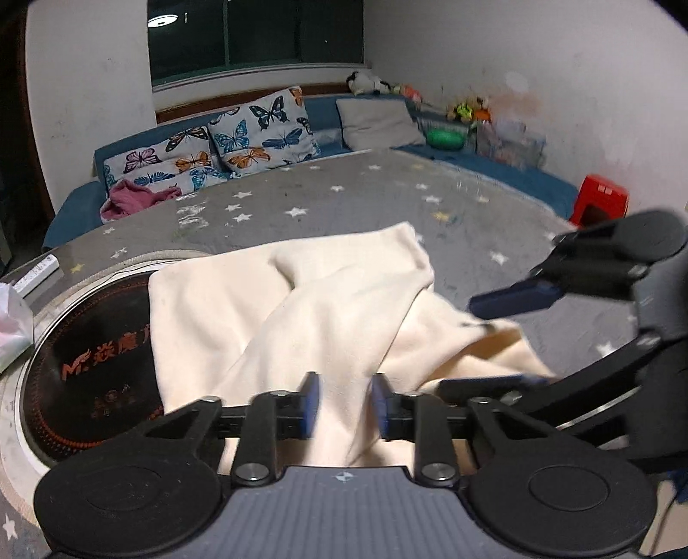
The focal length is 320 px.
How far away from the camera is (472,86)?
1.82 m

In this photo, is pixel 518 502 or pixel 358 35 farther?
pixel 358 35

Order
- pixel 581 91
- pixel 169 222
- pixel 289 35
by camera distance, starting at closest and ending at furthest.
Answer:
1. pixel 169 222
2. pixel 581 91
3. pixel 289 35

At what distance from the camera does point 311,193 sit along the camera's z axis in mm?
445

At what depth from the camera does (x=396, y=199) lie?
0.42 m

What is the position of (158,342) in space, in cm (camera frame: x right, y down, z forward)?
(-14.6, 3.1, 21.6)

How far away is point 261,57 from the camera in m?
2.02

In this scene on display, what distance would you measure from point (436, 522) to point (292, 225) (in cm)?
35.7

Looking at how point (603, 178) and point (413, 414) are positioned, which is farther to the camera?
point (603, 178)

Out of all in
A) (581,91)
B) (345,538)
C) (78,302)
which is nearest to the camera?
(345,538)

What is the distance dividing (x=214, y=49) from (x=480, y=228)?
264.2cm

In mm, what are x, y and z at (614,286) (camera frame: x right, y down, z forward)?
(120, -7, 107)

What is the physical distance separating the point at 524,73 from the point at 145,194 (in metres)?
2.33

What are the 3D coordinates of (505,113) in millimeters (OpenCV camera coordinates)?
(1099, -1307, 1736)

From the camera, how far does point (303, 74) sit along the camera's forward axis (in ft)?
6.91

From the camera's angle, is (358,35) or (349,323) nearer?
(349,323)

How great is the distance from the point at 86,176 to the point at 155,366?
1.86 meters

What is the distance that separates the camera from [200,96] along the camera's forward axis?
67.96 inches

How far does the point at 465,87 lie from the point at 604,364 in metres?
2.54

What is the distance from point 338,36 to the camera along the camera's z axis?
222.5 centimetres

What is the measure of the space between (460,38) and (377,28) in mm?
949

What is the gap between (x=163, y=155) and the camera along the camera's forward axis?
4.337 feet

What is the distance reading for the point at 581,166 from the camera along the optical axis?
146.8cm
